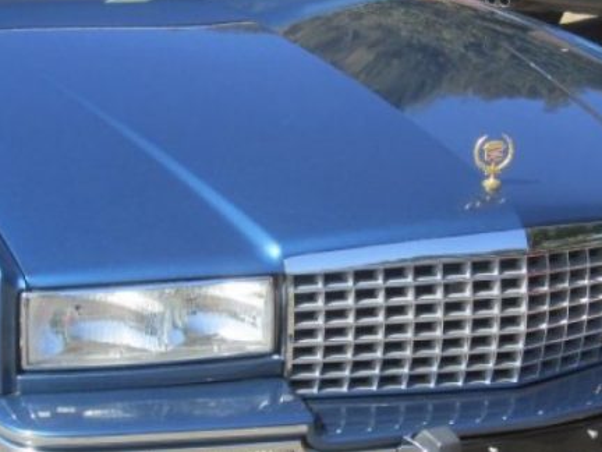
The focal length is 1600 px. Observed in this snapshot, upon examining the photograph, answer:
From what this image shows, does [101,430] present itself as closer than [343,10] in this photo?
Yes

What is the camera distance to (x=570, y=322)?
3167mm

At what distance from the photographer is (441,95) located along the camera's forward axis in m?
3.58

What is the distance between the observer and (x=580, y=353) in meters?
3.22

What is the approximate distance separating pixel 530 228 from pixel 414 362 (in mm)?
340

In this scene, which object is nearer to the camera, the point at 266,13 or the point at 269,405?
the point at 269,405

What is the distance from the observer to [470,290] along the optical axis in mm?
3015

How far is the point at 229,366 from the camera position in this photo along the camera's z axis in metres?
2.89

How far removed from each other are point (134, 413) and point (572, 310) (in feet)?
3.04

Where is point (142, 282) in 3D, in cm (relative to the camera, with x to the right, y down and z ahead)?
(-28, 10, 282)

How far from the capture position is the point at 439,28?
4144mm

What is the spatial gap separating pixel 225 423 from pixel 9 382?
0.39 metres

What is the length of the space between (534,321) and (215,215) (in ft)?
2.15

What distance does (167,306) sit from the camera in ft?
9.36

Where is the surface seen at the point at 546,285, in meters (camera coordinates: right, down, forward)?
(0.47, 0.11, 3.10)

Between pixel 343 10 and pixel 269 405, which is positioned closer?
pixel 269 405

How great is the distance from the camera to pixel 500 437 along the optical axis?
297 cm

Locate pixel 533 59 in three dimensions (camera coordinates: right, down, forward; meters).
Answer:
(0.58, -0.42, 4.01)

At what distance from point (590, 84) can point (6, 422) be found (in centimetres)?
181

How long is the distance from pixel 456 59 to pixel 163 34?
711 millimetres

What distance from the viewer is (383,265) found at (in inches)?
115
